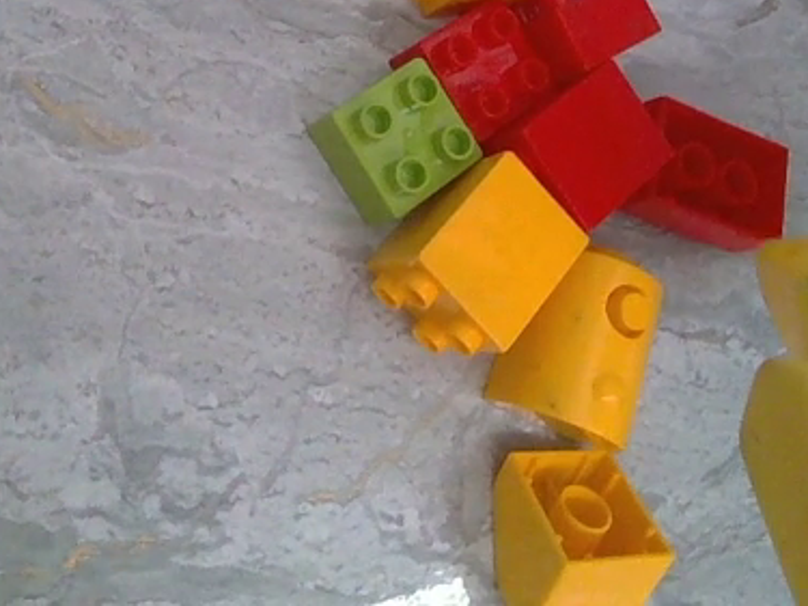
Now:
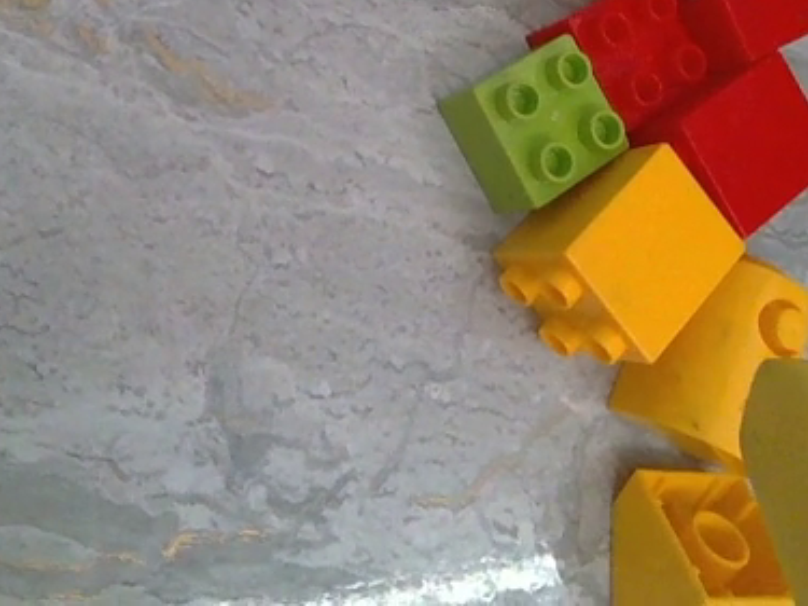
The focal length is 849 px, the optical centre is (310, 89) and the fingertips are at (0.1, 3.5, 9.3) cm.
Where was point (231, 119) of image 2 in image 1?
[111, 156]
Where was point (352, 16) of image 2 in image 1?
[222, 53]
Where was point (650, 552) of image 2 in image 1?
[523, 527]
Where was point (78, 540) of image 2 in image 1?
out of view
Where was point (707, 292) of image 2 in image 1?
[554, 283]
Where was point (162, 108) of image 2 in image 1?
[44, 151]
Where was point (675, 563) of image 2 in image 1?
[544, 535]
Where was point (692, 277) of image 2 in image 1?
[540, 270]
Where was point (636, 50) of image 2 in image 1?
[483, 67]
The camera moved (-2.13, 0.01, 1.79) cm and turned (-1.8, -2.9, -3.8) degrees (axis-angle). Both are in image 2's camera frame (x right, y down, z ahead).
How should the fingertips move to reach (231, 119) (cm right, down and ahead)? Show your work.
In image 1: (111, 156)
Lens distortion: small
Corrected for the turn = (111, 156) rotated by (1.8, 2.9, 3.8) degrees = (153, 117)
Disparity in x = 153 − 231 = -78 px
Pixels from centre = 153 − 310 = -157 px
Depth = (focal length × move right − pixels from centre × move ahead) ÷ disparity = (849 × (-2.13) − (-157) × 1.79) ÷ (-78) = (-1808.37 − (-281.03)) ÷ (-78) = -1527.34 ÷ (-78) = 19.6 cm
Right of the camera = (x − centre x) × depth ÷ focal length = (231 − 310) × 19.6 ÷ 849 = -1.8 cm
Down from the camera = (y − centre y) × depth ÷ focal length = (119 − 89) × 19.6 ÷ 849 = 0.7 cm
Offset = (right, down, depth) − fingertips = (-1.8, 0.7, 19.6) − (0.1, 3.5, 9.3) = (-1.9, -2.8, 10.3) cm
If I closed now, would that point be between the fingertips? no
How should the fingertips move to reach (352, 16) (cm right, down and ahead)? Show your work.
In image 1: (222, 53)
Lens distortion: small
Corrected for the turn = (222, 53) rotated by (1.8, 2.9, 3.8) degrees = (269, 22)
Disparity in x = 269 − 352 = -83 px
Pixels from centre = 269 − 310 = -41 px
Depth = (focal length × move right − pixels from centre × move ahead) ÷ disparity = (849 × (-2.13) − (-41) × 1.79) ÷ (-83) = (-1808.37 − (-73.39)) ÷ (-83) = -1734.98 ÷ (-83) = 20.9 cm
Right of the camera = (x − centre x) × depth ÷ focal length = (352 − 310) × 20.9 ÷ 849 = 1.0 cm
Down from the camera = (y − centre y) × depth ÷ focal length = (16 − 89) × 20.9 ÷ 849 = -1.8 cm
Offset = (right, down, depth) − fingertips = (1.0, -1.8, 20.9) − (0.1, 3.5, 9.3) = (0.9, -5.3, 11.6) cm
If I closed now, would that point be between the fingertips? no
